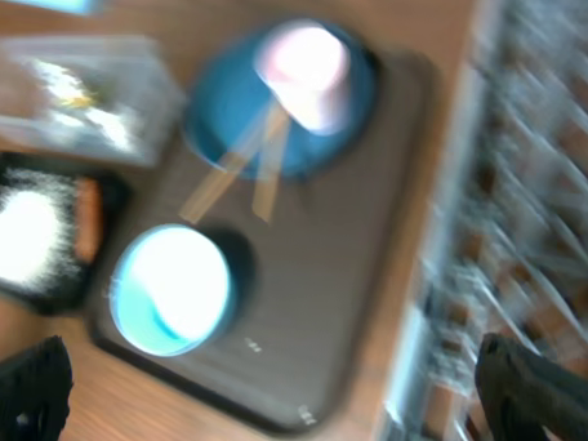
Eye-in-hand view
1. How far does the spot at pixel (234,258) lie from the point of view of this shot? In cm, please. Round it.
Somewhere near 44 cm.
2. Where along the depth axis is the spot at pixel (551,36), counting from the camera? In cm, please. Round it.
41 cm.
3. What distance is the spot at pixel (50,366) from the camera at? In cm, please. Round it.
Somewhere near 8 cm.
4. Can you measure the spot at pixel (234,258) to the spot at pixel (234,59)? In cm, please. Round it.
~24 cm
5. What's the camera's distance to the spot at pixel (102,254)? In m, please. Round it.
About 0.47 m from the camera.
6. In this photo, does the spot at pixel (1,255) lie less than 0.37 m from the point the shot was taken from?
no
